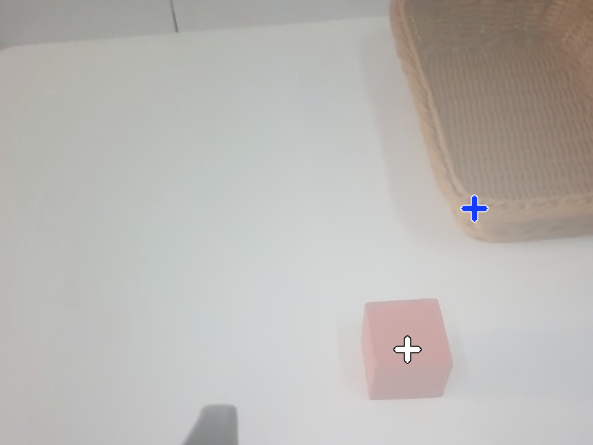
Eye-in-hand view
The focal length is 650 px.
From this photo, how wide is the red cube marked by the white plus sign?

57 millimeters

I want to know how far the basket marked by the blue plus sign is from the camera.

459 millimeters

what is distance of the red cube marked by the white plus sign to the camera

410 millimeters

